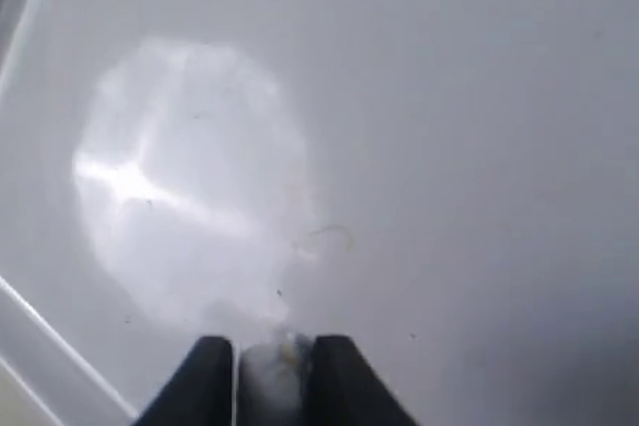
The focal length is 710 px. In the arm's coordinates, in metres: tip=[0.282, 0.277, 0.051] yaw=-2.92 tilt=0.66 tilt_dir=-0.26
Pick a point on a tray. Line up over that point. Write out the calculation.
Tray: at (425, 121)
Going straight down, the gripper lands at: (402, 324)
Error right in the picture ≈ 0.003 m
Error up in the picture ≈ 0.048 m
Picture right, in the arm's axes = (cos(yaw), sin(yaw)) = (cos(-2.92), sin(-2.92)) = (-0.976, -0.220)
Picture up, in the arm's axes = (-sin(yaw), cos(yaw)) = (0.220, -0.976)
Move = error right * picture right + error up * picture up = 0.003 * (-0.976, -0.220) + 0.048 * (0.220, -0.976) = (0.008, -0.048) m
New position = tip + move = (0.282, 0.277) + (0.008, -0.048) = (0.290, 0.229) m
Length of the move = sqrt(0.008^2 + (-0.048)^2) = 0.049 m
Lined up already (within 0.02 m)? 0.049 >= 0.02, so no
